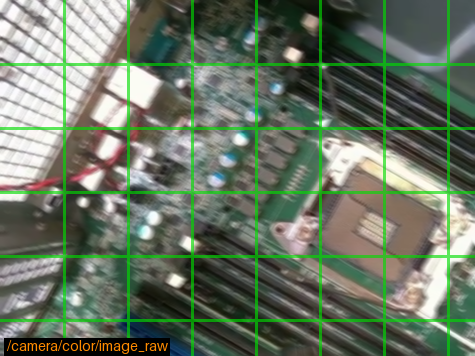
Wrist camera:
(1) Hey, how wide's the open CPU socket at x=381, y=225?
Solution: The estimated width of the open CPU socket at x=381, y=225 is 8.6cm.
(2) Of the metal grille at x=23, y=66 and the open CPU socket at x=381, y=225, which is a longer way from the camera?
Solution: Between the metal grille at x=23, y=66 and the open CPU socket at x=381, y=225, the one lying at greater depth is the open CPU socket.
